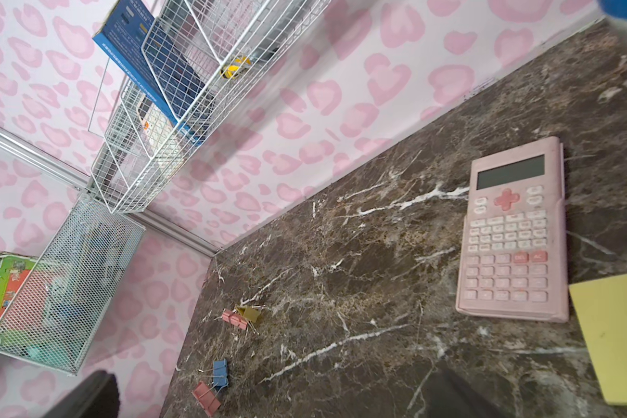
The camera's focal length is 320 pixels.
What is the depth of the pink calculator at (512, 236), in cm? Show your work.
Real span ≈ 16.0 cm
Edge pixels: (512, 149), (512, 318)
Span in the image = 318 - 149 = 169 px
Distance from the camera = focal length × real span / span in the image = 320 × 16.0 / 169 = 30.3 cm
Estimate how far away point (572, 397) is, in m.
0.23
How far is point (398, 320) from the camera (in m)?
0.37
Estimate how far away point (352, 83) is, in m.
0.51
